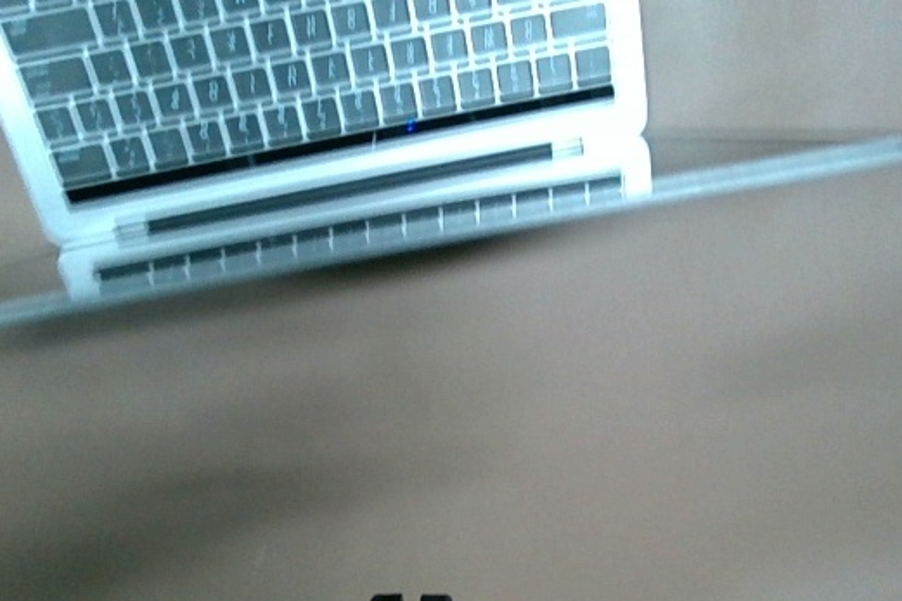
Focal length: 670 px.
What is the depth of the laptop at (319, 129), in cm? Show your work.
Real size ≈ 30.5 cm
Edges: (4, 129), (643, 129)
Apparent size = 643 − 4 = 639 px
Depth = focal length × real size ÷ apparent size = 670 × 30.5 ÷ 639 = 32.0 cm
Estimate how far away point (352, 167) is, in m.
0.327
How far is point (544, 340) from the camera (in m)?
0.368
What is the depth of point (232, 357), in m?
0.362
